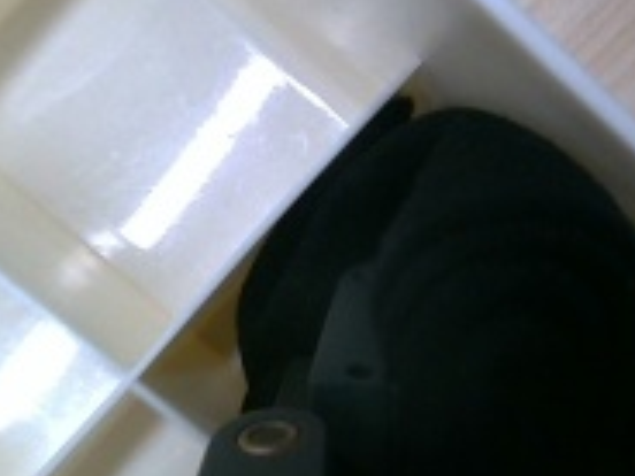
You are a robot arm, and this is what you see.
Input: How far does the camera sit from the point at (150, 467)?
a. 21.8 cm
b. 14.9 cm
Output: b
Input: the point at (571, 18) further than 30 cm from cam
a. No
b. Yes
Output: a
Input: Next, the distance between the point at (257, 29) and the point at (150, 467).
a. 8.6 cm
b. 2.2 cm
c. 17.0 cm
d. 4.4 cm
Output: a
Input: I want the one farther from the camera, the point at (215, 163) or the point at (381, 405).
a. the point at (381, 405)
b. the point at (215, 163)
Output: b
